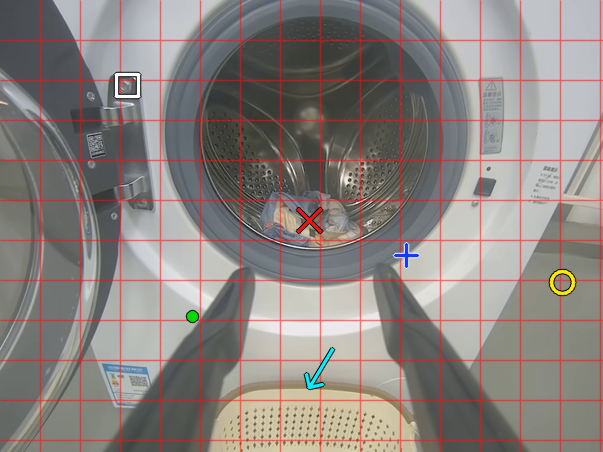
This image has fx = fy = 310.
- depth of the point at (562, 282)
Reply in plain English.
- Close to 965 mm.
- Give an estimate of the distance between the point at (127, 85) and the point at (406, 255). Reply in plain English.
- I get 358 mm.
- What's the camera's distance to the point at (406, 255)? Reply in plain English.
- The point at (406, 255) sits about 389 mm away.
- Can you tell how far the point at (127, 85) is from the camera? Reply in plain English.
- Approximately 286 mm.
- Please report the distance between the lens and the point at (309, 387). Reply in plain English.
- 443 mm.
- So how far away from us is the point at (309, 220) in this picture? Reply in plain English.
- Looks like 488 mm.
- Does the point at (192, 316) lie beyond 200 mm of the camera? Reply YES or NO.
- YES
